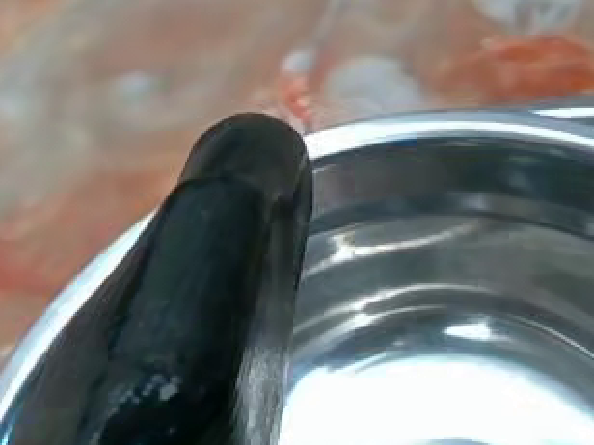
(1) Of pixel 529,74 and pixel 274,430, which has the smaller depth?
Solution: pixel 274,430
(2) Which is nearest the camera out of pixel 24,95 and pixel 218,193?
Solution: pixel 218,193
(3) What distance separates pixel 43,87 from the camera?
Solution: roughly 12.0 inches
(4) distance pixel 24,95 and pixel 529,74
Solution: roughly 7.6 inches
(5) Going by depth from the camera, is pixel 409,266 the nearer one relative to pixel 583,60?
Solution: yep
